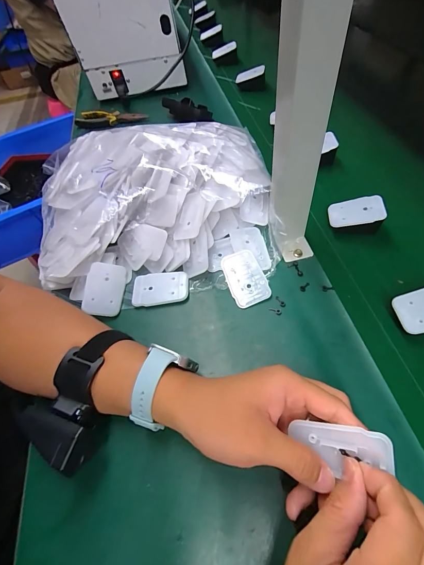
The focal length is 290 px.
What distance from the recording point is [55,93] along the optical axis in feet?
4.062

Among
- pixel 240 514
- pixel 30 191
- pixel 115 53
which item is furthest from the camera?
pixel 30 191

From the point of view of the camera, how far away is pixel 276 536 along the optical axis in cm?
24.9

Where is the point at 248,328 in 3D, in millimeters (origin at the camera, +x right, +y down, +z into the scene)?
(43, 48, 335)

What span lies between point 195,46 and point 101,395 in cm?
96.1

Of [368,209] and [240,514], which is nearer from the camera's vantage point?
[240,514]

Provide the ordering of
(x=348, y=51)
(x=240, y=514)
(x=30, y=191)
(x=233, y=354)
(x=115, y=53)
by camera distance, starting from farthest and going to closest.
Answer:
1. (x=348, y=51)
2. (x=30, y=191)
3. (x=115, y=53)
4. (x=233, y=354)
5. (x=240, y=514)

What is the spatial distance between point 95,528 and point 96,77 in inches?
30.16

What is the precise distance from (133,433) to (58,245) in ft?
0.826

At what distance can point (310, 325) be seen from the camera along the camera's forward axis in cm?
32.5

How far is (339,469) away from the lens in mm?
215

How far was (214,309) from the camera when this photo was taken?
35.3cm

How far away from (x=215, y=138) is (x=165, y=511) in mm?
415

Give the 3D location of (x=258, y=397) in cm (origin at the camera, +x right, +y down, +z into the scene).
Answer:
(3.5, 8.0, 21.9)

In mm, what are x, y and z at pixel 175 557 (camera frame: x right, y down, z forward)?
(-26, 208, 252)

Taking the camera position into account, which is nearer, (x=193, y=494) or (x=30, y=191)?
(x=193, y=494)

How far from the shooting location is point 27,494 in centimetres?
28.4

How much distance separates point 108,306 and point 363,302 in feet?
1.010

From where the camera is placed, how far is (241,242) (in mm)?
387

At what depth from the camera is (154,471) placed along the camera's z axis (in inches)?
11.14

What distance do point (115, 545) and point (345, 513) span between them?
19.1cm

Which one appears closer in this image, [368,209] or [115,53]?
[368,209]

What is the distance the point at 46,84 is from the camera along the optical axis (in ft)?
4.111
